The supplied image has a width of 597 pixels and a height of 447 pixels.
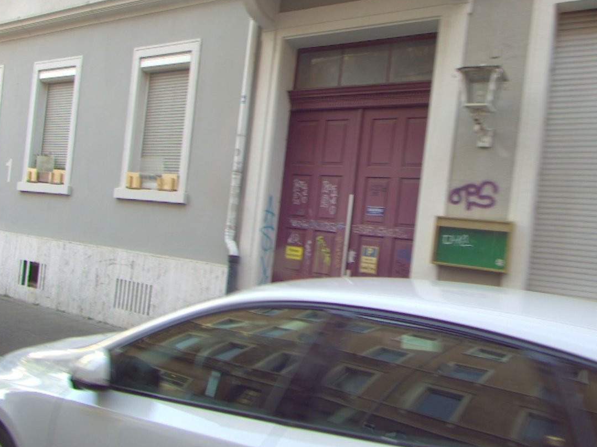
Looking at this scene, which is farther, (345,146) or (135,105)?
(135,105)

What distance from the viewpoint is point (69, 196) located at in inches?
354

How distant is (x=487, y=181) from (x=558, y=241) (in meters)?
0.84

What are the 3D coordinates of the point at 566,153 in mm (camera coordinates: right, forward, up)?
(2450, 4838, 619)

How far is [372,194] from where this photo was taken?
620 centimetres

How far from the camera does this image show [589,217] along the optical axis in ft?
15.2

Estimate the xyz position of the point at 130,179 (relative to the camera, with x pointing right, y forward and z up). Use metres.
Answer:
(-2.39, 8.13, 0.59)

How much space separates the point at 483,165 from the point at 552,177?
0.63 meters

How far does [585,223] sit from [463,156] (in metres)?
1.26

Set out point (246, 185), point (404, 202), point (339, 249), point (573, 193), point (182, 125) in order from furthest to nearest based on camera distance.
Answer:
point (182, 125)
point (246, 185)
point (339, 249)
point (404, 202)
point (573, 193)

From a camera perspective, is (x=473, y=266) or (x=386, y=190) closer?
(x=473, y=266)

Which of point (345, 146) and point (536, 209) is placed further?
point (345, 146)

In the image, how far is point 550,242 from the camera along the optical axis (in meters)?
4.81

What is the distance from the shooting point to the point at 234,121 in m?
7.08

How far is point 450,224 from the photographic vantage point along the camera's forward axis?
515 cm

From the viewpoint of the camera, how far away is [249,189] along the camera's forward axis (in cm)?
678

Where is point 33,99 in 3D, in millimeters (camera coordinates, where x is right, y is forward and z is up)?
(-4439, 9858, 1995)

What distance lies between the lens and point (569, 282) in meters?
4.69

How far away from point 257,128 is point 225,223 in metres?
1.21

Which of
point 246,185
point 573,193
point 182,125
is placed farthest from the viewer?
point 182,125

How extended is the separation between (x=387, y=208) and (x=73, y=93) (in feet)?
19.0

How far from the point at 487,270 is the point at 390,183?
61.9 inches

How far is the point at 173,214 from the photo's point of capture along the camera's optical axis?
7.58 metres
